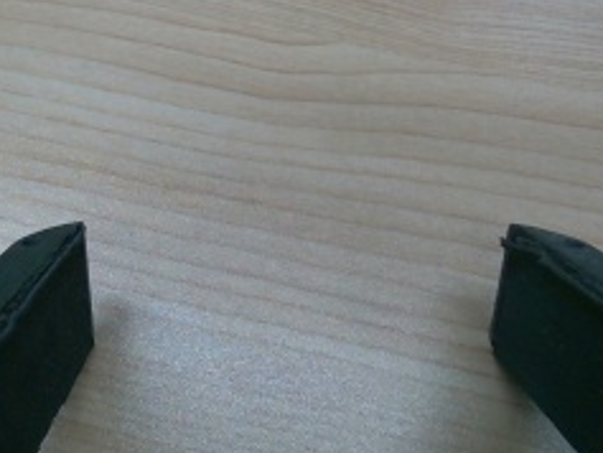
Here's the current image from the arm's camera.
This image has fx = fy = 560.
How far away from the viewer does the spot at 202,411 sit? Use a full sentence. In this image, the depth of the spot at 202,411 is roughly 9.9 centimetres.
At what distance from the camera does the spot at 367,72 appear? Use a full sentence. The camera sees the spot at 367,72 at a depth of 13.8 centimetres.
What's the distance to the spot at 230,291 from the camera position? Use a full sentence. The camera depth at the spot at 230,291 is 11.0 centimetres.
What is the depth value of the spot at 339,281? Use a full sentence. The z-distance from the camera to the spot at 339,281 is 11.3 centimetres.
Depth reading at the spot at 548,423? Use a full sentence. In camera coordinates, the spot at 548,423 has a depth of 10.5 centimetres.
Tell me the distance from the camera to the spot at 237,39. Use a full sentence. From the lens, the spot at 237,39 is about 14.0 centimetres away.
